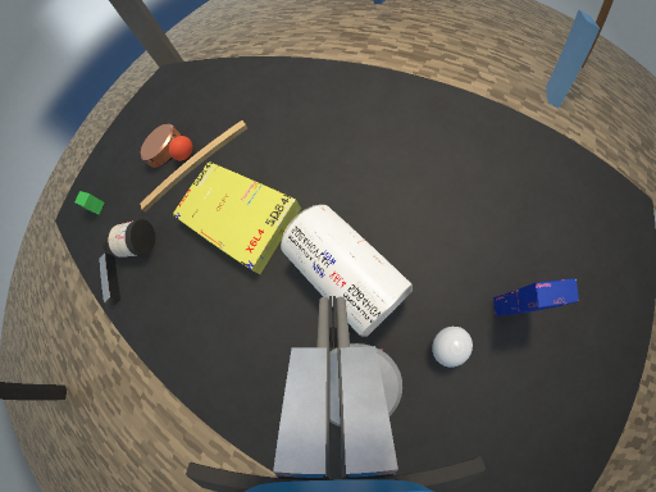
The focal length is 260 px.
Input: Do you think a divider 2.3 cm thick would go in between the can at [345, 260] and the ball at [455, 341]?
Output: Yes
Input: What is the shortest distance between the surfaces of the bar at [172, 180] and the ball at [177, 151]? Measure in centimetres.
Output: Approximately 0.8 cm
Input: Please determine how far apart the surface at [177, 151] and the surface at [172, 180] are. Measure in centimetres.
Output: Approximately 4.7 cm
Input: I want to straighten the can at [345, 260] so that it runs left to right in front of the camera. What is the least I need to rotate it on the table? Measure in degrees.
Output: Approximately 47°
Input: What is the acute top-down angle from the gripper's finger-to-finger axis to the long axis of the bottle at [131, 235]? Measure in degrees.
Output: Approximately 0°
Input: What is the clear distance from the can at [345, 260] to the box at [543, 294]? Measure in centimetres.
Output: Approximately 9.7 cm
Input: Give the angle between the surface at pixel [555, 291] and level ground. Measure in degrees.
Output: Approximately 0°
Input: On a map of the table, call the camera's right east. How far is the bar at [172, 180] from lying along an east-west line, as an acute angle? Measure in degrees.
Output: Approximately 34°
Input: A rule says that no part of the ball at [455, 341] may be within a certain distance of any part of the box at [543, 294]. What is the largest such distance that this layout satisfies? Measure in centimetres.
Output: Approximately 4.2 cm
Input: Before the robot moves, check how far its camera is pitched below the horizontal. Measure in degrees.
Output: Approximately 69°
